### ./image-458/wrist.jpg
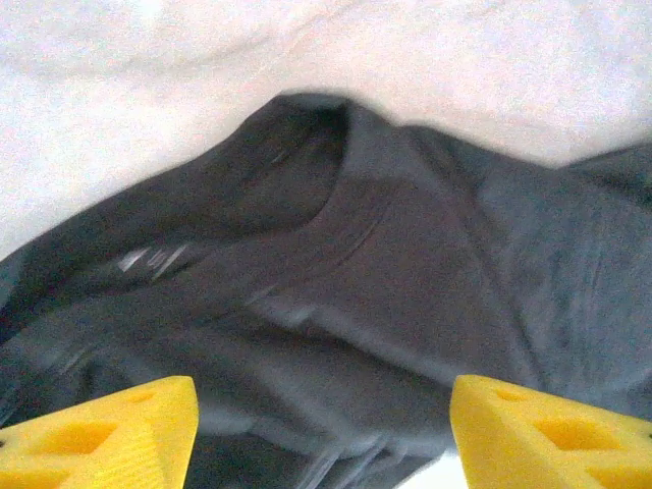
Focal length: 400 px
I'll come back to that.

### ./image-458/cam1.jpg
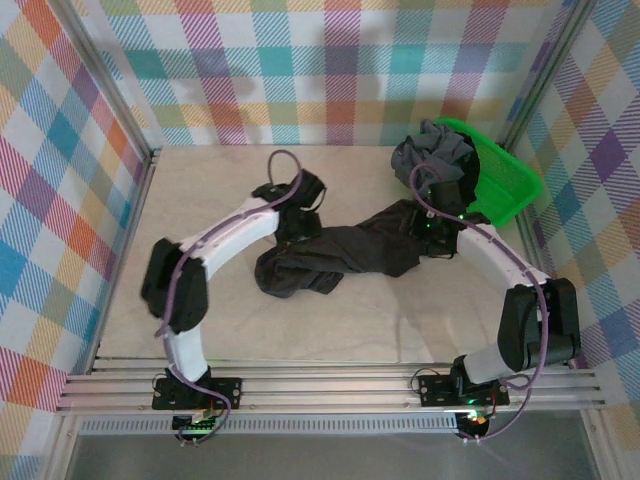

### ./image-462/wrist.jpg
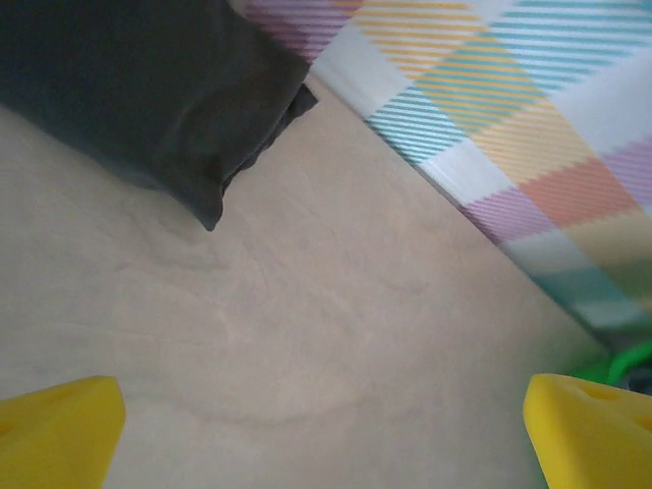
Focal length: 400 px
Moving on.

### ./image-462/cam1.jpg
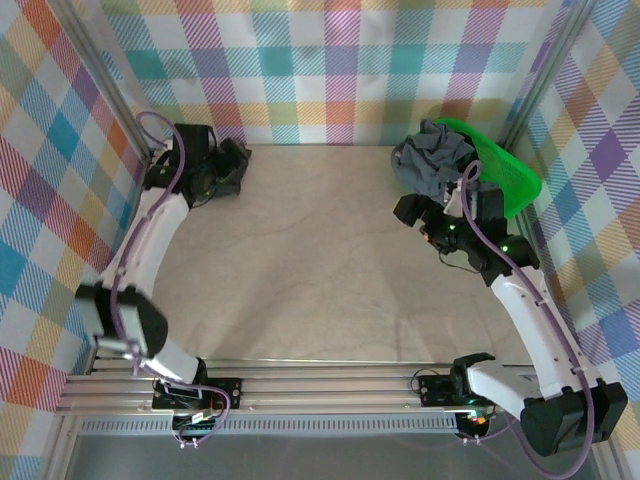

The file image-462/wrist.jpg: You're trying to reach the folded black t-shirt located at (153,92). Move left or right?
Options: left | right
left
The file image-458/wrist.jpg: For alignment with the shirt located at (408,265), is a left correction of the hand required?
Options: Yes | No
No
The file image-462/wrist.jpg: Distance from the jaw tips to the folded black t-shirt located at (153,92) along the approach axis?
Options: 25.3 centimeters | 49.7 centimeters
25.3 centimeters
